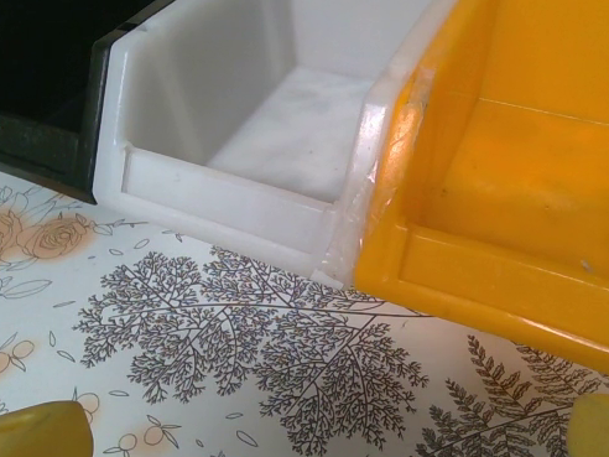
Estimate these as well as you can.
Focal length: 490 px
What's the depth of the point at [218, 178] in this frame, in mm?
188 mm
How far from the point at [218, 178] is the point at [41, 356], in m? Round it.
0.10 m
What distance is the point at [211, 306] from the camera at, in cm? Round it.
20 cm
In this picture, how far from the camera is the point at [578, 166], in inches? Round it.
9 in
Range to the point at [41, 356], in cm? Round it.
20 cm
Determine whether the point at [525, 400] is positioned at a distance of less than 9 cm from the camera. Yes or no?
no
